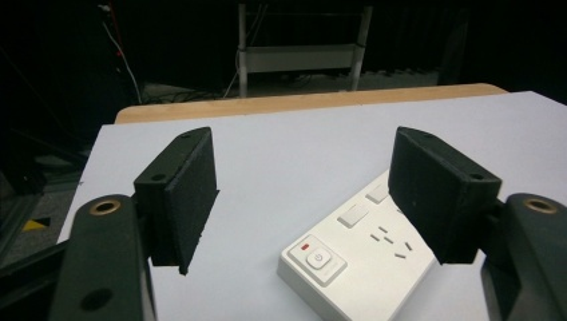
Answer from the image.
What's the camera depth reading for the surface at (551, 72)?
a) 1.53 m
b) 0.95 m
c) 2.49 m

b) 0.95 m

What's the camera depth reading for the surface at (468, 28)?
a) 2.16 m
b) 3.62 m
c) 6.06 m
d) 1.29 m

d) 1.29 m

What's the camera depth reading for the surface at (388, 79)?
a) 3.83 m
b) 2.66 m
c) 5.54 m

b) 2.66 m

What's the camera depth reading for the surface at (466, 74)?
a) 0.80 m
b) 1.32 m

b) 1.32 m

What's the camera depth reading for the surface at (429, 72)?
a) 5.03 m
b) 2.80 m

b) 2.80 m

